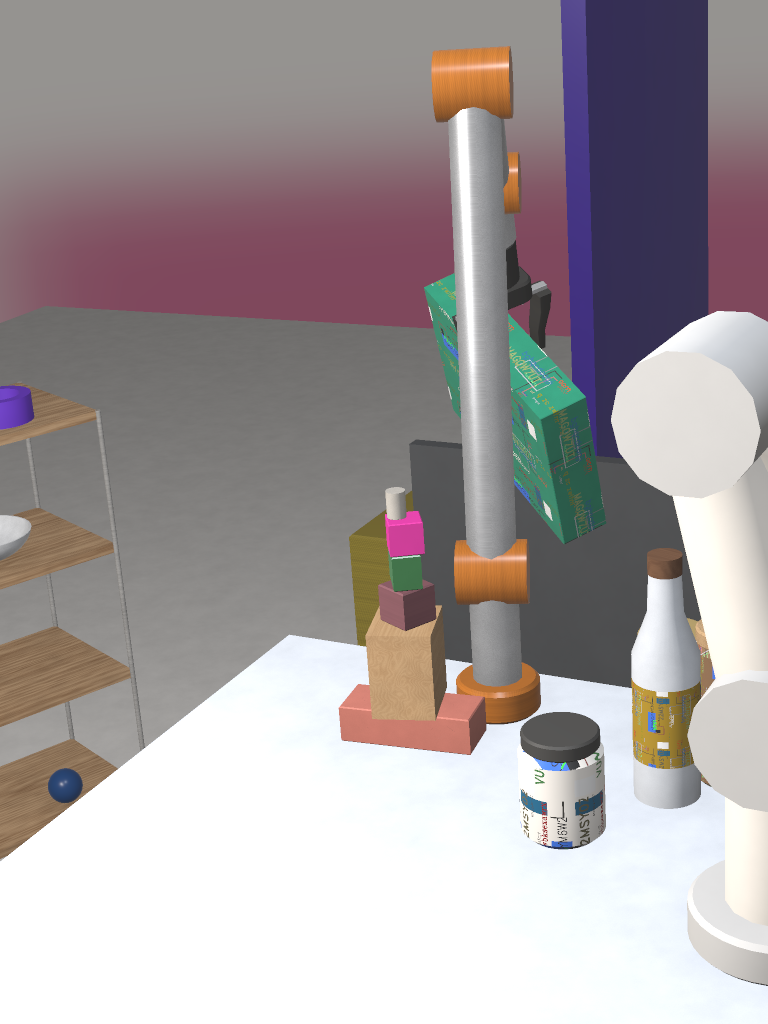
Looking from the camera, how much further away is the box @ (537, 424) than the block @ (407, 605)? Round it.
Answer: In this image, the box @ (537, 424) is behind the block @ (407, 605) by roughly 26 cm.
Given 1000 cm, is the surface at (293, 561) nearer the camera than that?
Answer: yes
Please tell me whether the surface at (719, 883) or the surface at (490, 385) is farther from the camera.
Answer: Looking at the surface at (719, 883) and the surface at (490, 385), the one further back is the surface at (490, 385).
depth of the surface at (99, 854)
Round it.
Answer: From where the picture was taken, the surface at (99, 854) is about 148 cm away.
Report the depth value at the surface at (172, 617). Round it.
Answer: The camera is separated from the surface at (172, 617) by 411 cm.
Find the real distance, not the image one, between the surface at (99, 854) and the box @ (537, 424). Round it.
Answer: Taking depth into account, the surface at (99, 854) and the box @ (537, 424) are 68 cm apart.
